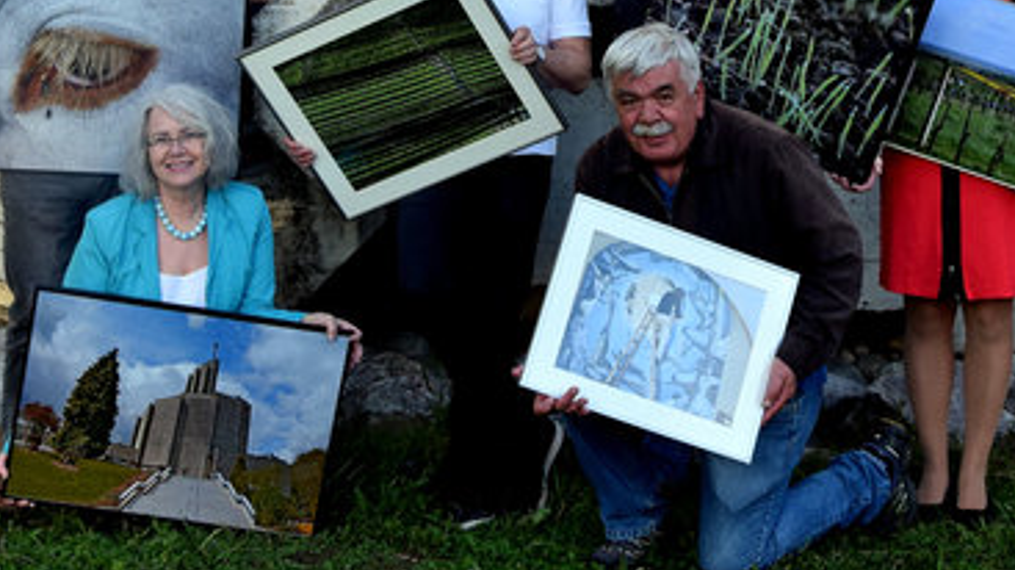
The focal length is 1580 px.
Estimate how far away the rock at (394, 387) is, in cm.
508.2
